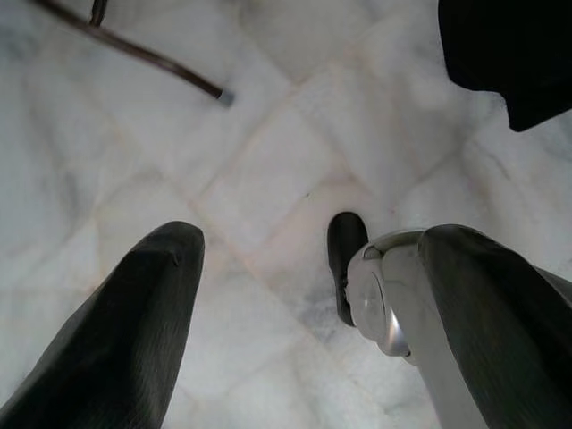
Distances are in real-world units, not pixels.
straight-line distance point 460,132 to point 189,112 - 49.8 centimetres.
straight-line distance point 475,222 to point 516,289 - 64.7 centimetres.
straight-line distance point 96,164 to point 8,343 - 36.6 centimetres.
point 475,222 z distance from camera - 64.4 centimetres.
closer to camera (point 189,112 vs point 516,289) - Point 516,289.
